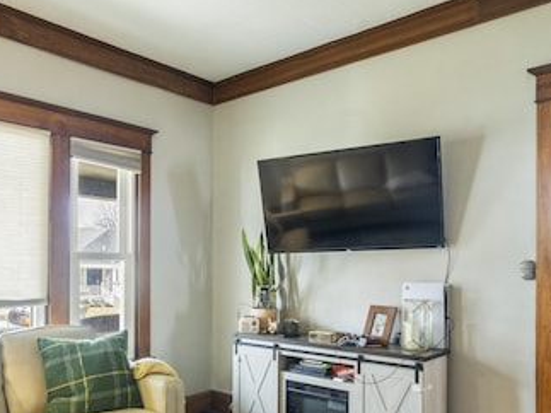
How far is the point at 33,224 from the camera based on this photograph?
3241mm

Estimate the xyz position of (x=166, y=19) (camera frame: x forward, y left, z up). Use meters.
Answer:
(3.47, 0.75, 1.26)

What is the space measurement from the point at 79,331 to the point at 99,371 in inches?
18.6

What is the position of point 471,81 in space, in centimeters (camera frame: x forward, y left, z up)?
(348, -118, 77)

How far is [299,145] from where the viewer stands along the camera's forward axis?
418 cm

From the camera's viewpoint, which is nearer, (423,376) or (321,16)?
(423,376)

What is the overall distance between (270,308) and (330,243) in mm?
718

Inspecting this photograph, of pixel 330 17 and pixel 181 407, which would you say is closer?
pixel 181 407

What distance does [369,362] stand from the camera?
3161 mm

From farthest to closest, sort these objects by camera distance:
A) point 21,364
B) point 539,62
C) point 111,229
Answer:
point 111,229, point 539,62, point 21,364

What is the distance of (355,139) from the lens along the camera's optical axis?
391 cm

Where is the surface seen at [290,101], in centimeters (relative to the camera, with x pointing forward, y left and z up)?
(427, -10, 84)

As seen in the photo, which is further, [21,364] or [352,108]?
[352,108]

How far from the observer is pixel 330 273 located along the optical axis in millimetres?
3908

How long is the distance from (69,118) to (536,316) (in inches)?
126

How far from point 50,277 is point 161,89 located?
6.08 feet

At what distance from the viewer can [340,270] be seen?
12.7 feet

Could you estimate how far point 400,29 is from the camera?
3713 millimetres

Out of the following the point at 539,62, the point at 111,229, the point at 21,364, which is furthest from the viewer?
the point at 111,229

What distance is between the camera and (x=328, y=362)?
3379 millimetres

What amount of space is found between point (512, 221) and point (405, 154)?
0.72 m

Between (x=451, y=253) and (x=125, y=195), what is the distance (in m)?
2.41

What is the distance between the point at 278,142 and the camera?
14.1ft
